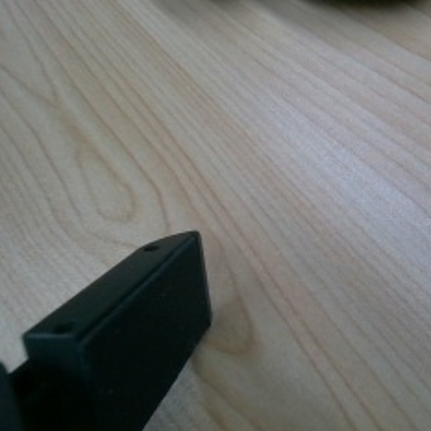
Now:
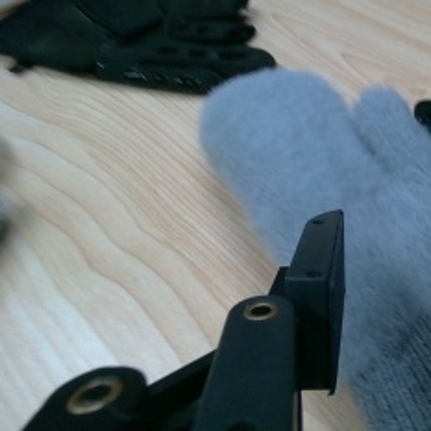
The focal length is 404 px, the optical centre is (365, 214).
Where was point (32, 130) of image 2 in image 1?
out of view
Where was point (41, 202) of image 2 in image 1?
out of view
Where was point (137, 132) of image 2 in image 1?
out of view
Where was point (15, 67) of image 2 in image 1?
out of view
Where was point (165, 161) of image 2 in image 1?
out of view
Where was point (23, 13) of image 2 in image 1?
out of view
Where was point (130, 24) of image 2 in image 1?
out of view
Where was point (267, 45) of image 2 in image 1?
out of view
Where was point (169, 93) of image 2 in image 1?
out of view
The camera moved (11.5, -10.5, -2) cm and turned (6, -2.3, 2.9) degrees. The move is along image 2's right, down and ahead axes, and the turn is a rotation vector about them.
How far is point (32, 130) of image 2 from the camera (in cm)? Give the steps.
Match in image 1: out of view, so can't triangulate
Estimated depth ≈ 24.4 cm
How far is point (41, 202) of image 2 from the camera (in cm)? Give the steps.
Match in image 1: out of view, so can't triangulate
Estimated depth ≈ 21.2 cm
